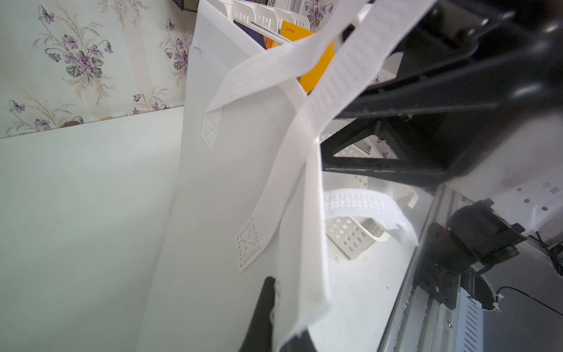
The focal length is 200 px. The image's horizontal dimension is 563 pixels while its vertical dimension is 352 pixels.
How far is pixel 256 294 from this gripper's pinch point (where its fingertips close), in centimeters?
2.1

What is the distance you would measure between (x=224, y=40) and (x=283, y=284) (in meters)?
0.159

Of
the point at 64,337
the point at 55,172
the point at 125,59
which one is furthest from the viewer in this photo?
the point at 125,59

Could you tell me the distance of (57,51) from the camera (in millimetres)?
405

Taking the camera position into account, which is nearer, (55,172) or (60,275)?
(60,275)

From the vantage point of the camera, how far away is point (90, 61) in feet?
1.471

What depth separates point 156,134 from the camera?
49.6cm

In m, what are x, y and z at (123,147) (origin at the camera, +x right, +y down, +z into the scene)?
(-0.345, -0.053, 0.441)

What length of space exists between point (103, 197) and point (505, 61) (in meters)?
0.483

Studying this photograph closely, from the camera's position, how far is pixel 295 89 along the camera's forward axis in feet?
0.343

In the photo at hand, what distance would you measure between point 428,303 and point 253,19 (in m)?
0.662

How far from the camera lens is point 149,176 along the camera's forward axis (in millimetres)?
404

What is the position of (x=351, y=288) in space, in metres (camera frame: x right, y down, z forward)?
(0.127, 0.186, 0.342)

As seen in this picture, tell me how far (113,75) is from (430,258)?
0.835 metres

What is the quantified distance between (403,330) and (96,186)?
1.892 ft

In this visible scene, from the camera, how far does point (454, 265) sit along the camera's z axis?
386 millimetres

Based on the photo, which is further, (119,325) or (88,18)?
(88,18)

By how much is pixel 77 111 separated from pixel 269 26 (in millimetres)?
515

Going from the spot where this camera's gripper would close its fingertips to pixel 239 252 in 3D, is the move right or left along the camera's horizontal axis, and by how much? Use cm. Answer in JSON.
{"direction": "left", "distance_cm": 2.6}

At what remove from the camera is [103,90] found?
48.9cm

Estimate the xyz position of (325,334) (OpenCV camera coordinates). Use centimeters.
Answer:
(6.9, 21.9, 28.6)

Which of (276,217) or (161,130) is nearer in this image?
(276,217)

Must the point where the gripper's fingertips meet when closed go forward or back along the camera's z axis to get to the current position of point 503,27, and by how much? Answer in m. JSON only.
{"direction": "back", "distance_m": 0.027}

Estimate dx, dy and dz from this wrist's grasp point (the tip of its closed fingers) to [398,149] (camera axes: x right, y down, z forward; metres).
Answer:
(0.077, -0.065, 0.031)

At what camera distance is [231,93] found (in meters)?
0.132

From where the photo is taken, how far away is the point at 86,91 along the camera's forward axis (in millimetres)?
466

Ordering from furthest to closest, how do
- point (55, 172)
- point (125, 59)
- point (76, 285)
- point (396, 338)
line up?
point (125, 59) > point (55, 172) > point (396, 338) > point (76, 285)
